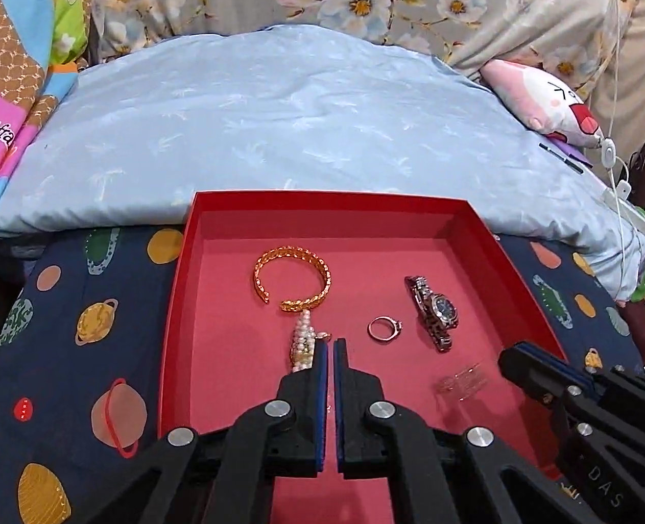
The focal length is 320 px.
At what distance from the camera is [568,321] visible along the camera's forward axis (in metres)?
0.246

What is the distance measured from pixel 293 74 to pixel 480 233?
1.584 feet

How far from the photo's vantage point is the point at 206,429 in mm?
152

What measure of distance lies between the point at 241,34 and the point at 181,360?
944mm

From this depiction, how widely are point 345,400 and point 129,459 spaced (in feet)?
0.480

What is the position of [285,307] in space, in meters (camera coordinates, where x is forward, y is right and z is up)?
(0.216, -0.026, -0.031)

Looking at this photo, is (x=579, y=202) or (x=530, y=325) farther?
(x=579, y=202)

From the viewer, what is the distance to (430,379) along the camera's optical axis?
0.639 ft

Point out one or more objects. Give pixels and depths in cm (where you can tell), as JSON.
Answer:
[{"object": "shallow red tray", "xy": [330, 197], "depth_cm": 24.5}, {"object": "light blue quilt", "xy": [279, 113], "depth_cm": 37.6}, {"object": "white cable", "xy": [611, 154]}, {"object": "silver watch", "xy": [435, 312], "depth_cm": 21.6}, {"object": "ring", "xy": [384, 328]}, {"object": "pink plush", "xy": [550, 103], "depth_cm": 63.3}]

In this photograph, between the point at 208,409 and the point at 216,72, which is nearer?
the point at 208,409

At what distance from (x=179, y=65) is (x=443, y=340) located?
705 millimetres

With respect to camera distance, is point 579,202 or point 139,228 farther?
point 579,202

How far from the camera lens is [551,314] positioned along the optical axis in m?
0.249

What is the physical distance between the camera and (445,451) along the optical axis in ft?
0.217

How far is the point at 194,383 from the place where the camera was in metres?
0.169

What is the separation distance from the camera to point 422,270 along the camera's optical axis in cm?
26.5

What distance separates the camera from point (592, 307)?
26.9cm

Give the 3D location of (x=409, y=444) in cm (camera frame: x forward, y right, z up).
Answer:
(6.2, 2.0, -4.3)
